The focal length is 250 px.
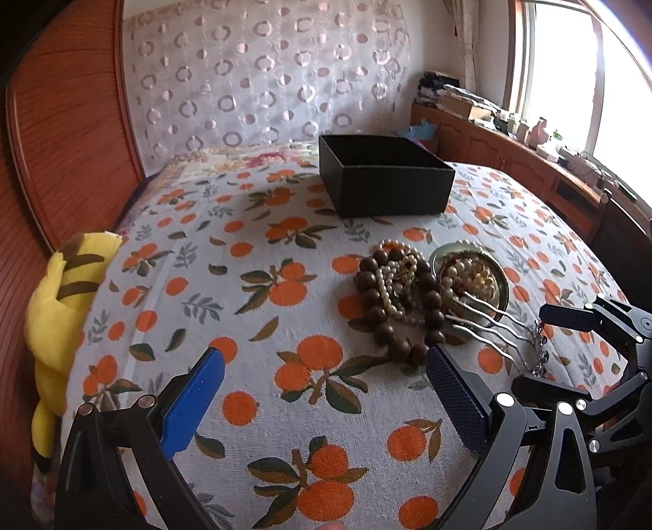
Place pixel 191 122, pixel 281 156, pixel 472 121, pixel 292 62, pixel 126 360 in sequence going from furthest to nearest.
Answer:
pixel 191 122 > pixel 292 62 > pixel 472 121 > pixel 281 156 > pixel 126 360

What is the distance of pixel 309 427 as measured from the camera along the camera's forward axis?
0.117m

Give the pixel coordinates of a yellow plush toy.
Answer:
[61, 310]

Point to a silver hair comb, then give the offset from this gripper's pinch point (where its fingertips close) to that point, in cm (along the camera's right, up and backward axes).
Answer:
(493, 326), offset (12.9, -0.3, -2.8)

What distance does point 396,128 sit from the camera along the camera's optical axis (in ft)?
6.364

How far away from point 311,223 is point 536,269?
253mm

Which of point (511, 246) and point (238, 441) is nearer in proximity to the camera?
point (238, 441)

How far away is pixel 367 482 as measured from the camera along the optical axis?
0.094m

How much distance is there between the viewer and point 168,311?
6.57 inches

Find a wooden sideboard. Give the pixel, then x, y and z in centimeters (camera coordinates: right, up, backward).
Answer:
[509, 159], at (109.3, 70.0, -106.9)

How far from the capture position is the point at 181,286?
0.185m

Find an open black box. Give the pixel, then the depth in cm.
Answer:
(383,179), 22.1 cm

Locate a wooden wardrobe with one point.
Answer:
(61, 122)

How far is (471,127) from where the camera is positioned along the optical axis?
128.3cm

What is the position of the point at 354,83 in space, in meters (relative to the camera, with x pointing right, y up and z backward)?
(0.234, 1.598, -1.605)

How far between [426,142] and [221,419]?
2.078 meters

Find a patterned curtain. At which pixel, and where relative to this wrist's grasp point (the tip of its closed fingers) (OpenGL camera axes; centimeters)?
(265, 73), offset (-46.4, 159.9, -128.8)

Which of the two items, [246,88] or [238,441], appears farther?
[246,88]

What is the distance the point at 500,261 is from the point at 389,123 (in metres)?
2.206

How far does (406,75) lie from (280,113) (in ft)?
3.824

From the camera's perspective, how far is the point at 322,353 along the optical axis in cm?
14.9

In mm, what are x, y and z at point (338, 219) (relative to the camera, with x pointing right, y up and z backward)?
(12, 58, -249)

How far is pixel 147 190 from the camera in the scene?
80.7 cm
